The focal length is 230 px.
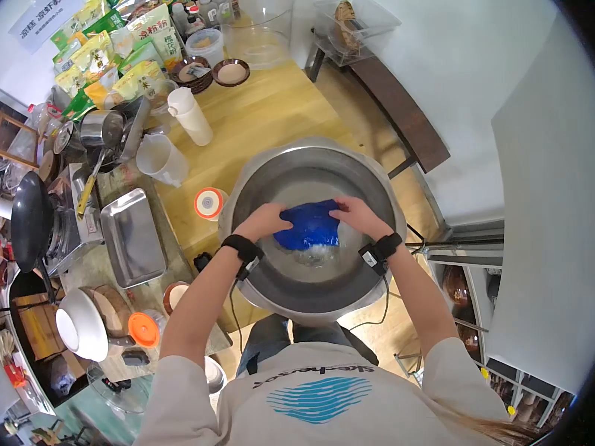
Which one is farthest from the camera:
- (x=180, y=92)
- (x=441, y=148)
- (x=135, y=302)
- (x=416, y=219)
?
(x=416, y=219)

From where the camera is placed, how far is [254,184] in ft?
1.775

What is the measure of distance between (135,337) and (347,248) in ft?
2.076

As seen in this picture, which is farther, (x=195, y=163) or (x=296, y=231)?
(x=195, y=163)

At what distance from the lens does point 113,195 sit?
548 mm

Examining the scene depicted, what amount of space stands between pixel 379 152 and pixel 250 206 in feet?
3.680

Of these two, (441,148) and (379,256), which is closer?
(379,256)

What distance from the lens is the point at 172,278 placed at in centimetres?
53.9

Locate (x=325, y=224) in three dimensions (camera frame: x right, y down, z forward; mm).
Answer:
(64, 4, 518)

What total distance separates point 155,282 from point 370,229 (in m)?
0.564

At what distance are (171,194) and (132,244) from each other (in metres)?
0.318

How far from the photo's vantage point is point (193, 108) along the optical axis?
0.448m

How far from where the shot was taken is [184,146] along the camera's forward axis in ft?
2.027

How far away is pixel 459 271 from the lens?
3.587 ft

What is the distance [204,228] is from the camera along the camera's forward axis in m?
0.591

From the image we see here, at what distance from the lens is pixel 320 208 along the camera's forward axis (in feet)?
1.568

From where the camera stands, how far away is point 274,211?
1.434 feet

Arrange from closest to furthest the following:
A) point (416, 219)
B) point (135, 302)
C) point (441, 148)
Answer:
1. point (135, 302)
2. point (441, 148)
3. point (416, 219)

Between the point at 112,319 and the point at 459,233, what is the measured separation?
175.6 cm

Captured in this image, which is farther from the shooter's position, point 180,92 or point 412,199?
point 412,199

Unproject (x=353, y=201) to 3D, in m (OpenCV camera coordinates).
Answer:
(0.114, -0.043, 0.460)

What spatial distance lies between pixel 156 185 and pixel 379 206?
62.8 cm

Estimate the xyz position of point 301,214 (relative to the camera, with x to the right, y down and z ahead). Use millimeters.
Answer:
(9, -17, 485)
